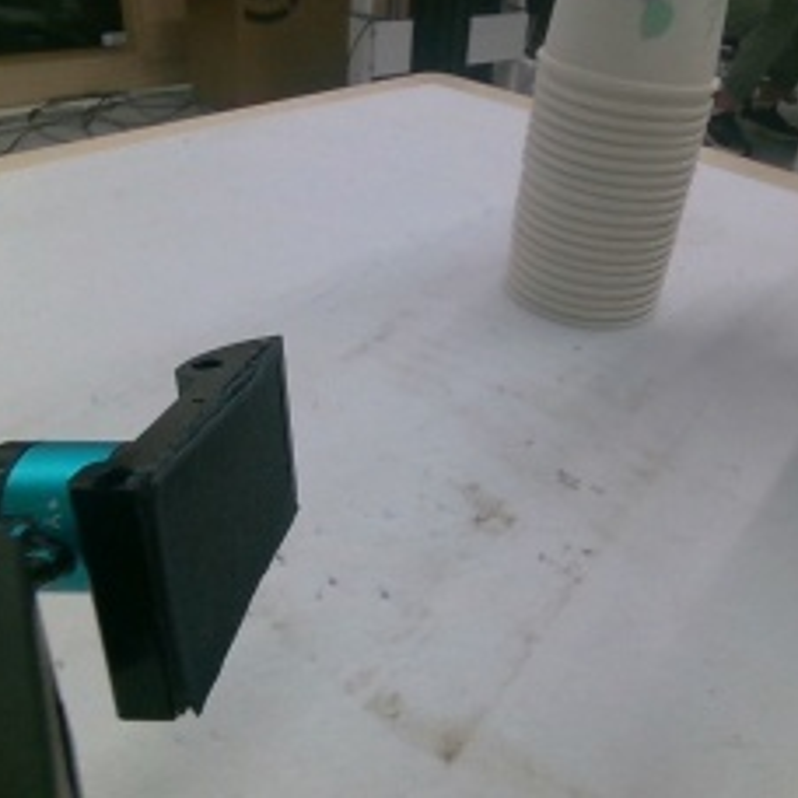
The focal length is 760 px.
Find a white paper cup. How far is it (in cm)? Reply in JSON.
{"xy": [638, 8], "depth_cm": 26.5}
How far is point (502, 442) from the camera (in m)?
0.26
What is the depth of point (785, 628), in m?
0.21
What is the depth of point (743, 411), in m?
0.29
